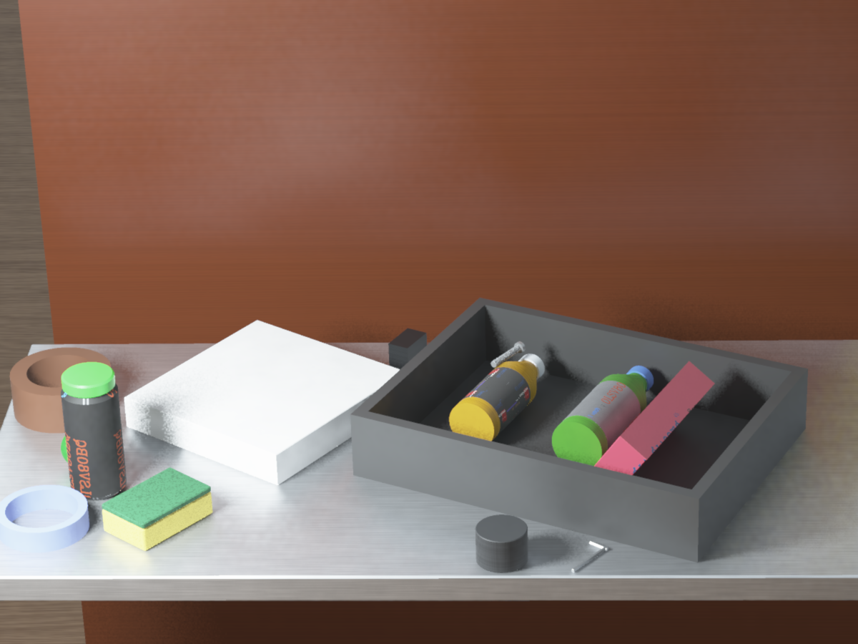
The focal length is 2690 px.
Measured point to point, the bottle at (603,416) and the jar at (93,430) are 0.54 meters apart.
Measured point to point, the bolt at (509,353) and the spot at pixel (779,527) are 0.40 meters apart.
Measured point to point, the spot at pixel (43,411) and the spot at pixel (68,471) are 0.14 meters apart.
